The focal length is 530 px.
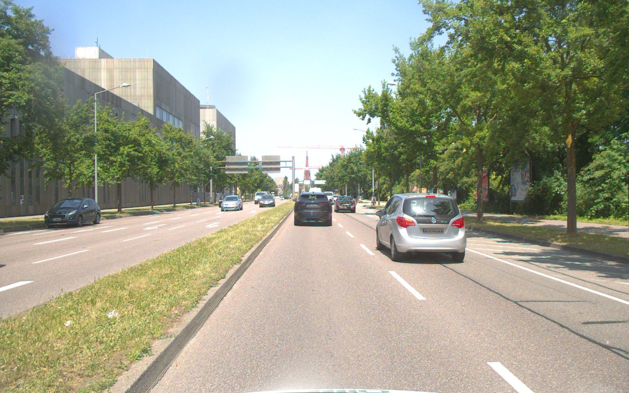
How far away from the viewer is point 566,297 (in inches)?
322

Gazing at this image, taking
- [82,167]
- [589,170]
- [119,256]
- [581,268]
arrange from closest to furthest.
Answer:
[581,268], [119,256], [589,170], [82,167]

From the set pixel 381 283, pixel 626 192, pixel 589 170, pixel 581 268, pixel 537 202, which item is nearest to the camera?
pixel 381 283

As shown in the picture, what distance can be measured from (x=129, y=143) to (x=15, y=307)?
42.9m

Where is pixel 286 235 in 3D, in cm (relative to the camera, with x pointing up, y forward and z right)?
(-153, 2025, -129)

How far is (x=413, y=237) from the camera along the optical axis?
11656 millimetres

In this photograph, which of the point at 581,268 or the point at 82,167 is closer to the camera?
the point at 581,268

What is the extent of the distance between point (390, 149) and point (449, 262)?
3531 centimetres

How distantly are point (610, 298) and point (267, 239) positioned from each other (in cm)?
1048

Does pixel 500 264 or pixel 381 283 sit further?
pixel 500 264

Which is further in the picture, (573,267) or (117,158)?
(117,158)

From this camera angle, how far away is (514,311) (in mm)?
7181

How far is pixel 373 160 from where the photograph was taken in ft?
220

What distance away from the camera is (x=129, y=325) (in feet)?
17.5

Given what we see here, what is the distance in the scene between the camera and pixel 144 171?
170 ft

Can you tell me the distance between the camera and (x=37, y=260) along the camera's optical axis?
12941 millimetres

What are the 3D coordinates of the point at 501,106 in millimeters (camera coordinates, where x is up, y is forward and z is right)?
(3827, 24510, 8410)

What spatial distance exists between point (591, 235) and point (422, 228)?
9354 mm

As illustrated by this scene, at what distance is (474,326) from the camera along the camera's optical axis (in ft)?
20.9

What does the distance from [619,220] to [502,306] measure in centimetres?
2005

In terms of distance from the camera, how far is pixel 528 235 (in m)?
18.8

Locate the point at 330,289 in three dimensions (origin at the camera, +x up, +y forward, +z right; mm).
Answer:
(-1515, 8721, 173)

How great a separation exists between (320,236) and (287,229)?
4.09 m
